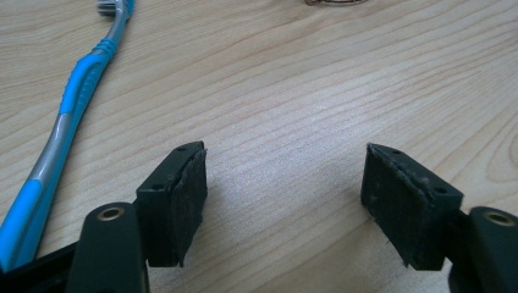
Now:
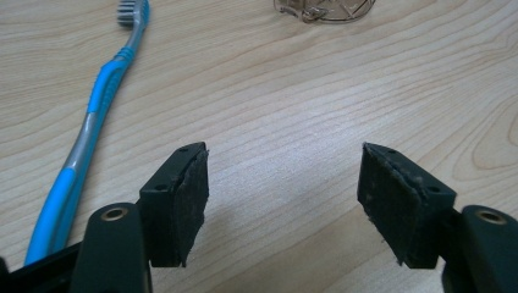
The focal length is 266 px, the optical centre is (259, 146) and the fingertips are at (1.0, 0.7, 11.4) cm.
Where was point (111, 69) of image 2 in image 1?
[88, 63]
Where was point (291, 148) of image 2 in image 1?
[294, 148]
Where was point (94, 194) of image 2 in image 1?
[67, 208]
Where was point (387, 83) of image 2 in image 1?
[404, 70]
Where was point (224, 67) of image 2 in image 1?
[216, 58]
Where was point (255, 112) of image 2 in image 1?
[253, 108]
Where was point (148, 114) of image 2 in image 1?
[131, 113]
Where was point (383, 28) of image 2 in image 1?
[395, 9]
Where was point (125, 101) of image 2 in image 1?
[105, 100]
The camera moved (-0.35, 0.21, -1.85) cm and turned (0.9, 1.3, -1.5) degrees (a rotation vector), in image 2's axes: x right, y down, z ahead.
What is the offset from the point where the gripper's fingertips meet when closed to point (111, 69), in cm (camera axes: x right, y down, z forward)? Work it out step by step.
In image 1: (88, 63)
Lens distortion: small
Corrected for the turn = (88, 63) rotated by (-0.9, -1.3, 1.5) degrees = (82, 62)
Parallax in x = 82 - 111 = -29 px
Pixels from centre = 82 - 259 = -177 px
Depth = (focal length × move right - pixels from centre × move ahead) / parallax = (266 × (-0.35) - (-177) × (-1.85)) / (-29) = (-93.1 - 327.45) / (-29) = -420.55 / (-29) = 14.5 cm
Right of the camera = (x - centre x) × depth / focal length = (111 - 259) × 14.5 / 266 = -8.1 cm
Down from the camera = (y - centre y) × depth / focal length = (69 - 146) × 14.5 / 266 = -4.2 cm
From the fingertips = (right, down, depth) - fingertips = (-8.1, -4.2, 14.5) - (1.0, 0.7, 11.4) = (-9.1, -4.9, 3.1) cm
Is that point where the fingertips would close? no
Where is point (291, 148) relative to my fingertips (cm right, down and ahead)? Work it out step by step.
In image 1: (294, 148)
Lens distortion: small
Corrected for the turn = (294, 148) rotated by (-0.9, -1.3, 1.5) degrees = (288, 153)
Parallax in y = 153 - 148 = 5 px, too small to triangulate
Depth ≈ 13.6 cm
Right of the camera = (x - centre x) × depth / focal length = (291 - 259) × 13.6 / 266 = 1.6 cm
Down from the camera = (y - centre y) × depth / focal length = (148 - 146) × 13.6 / 266 = 0.1 cm
From the fingertips = (right, down, depth) - fingertips = (1.6, 0.1, 13.6) - (1.0, 0.7, 11.4) = (0.6, -0.6, 2.2) cm
Is that point where the fingertips would close? no
